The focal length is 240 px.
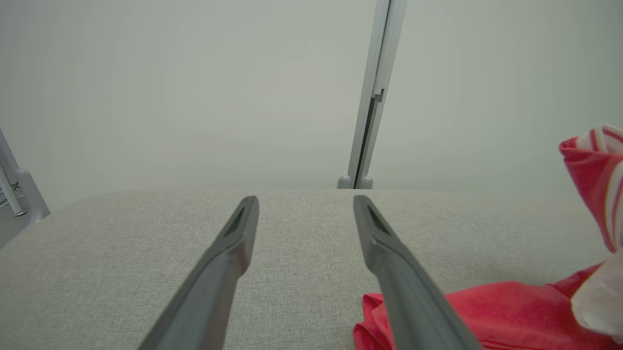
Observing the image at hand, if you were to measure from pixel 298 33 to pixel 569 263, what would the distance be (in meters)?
0.671

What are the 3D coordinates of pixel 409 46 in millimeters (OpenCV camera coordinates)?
(249, -361, 613)

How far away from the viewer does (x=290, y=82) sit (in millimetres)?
632

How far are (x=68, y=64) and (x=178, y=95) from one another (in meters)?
0.272

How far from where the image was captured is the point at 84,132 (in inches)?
24.95

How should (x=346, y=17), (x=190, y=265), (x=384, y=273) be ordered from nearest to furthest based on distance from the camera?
(x=384, y=273) → (x=190, y=265) → (x=346, y=17)

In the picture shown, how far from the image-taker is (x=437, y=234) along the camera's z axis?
0.324 meters

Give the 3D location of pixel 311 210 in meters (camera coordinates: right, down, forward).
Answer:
(-0.003, 0.039, 0.361)

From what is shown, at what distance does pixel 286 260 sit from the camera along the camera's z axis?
26.2 cm

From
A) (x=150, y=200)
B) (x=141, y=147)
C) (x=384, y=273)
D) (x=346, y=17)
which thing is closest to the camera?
(x=384, y=273)

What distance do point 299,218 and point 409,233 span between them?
0.497 feet

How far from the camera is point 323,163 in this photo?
756 mm

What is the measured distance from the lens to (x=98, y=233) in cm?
28.7

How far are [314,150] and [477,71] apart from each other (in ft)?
1.689

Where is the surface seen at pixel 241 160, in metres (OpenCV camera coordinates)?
(-0.222, -0.073, 0.725)

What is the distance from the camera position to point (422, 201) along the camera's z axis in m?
0.416

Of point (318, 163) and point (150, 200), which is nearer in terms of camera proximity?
point (150, 200)

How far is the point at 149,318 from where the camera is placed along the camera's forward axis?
19.4 cm

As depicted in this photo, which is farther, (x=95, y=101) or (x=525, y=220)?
(x=95, y=101)

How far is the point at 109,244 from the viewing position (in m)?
0.268

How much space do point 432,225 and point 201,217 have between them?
32.7cm

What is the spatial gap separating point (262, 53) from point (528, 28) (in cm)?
71.5
